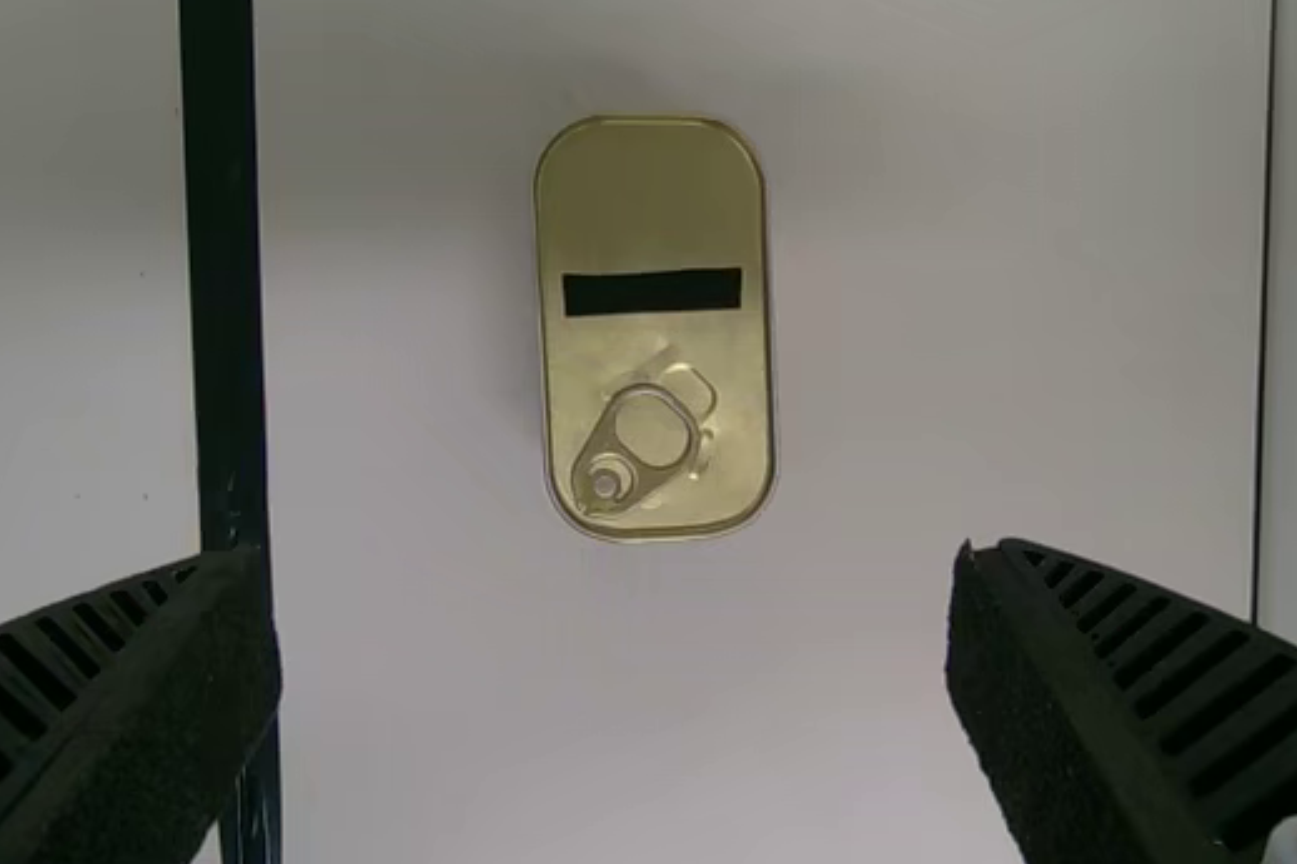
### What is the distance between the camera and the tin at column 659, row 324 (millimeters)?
237 mm

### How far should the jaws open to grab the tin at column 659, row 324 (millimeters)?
55 mm

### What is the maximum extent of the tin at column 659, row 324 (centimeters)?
10 cm

